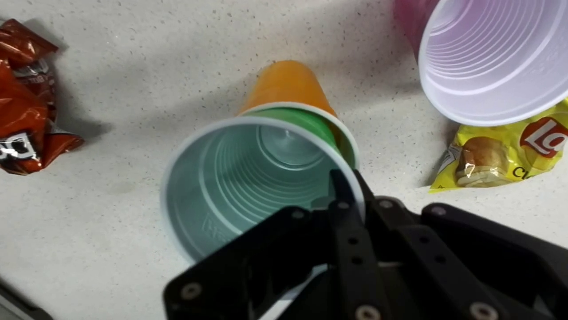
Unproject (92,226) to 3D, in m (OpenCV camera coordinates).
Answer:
(-0.241, 0.082, 0.405)

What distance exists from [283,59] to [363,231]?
20.5 cm

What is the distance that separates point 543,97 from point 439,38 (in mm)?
104

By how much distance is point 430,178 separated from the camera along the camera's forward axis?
0.34m

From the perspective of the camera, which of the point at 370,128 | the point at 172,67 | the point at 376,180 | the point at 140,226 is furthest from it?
the point at 140,226

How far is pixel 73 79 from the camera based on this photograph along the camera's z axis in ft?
0.96

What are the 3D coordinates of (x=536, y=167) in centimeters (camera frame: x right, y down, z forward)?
(20.0, 0.6, 26.1)

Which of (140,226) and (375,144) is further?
(140,226)

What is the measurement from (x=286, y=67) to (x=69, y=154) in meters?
0.25

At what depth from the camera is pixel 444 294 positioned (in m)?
0.07

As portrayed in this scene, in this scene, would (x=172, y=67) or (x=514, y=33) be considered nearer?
(x=514, y=33)

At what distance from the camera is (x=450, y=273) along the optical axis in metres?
0.08

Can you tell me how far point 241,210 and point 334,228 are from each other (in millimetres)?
96

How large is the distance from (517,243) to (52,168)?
0.41 meters

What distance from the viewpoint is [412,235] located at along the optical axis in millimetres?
99

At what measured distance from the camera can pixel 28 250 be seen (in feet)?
1.44

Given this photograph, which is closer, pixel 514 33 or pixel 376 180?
pixel 514 33

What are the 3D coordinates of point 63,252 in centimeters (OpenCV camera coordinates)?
(-30.0, 12.5, 43.9)

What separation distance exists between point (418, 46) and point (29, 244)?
51.3cm

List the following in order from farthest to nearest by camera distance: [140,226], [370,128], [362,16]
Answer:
1. [140,226]
2. [370,128]
3. [362,16]

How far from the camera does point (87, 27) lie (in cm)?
26.6

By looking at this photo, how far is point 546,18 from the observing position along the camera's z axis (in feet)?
0.58

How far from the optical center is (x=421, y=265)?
3.42 inches
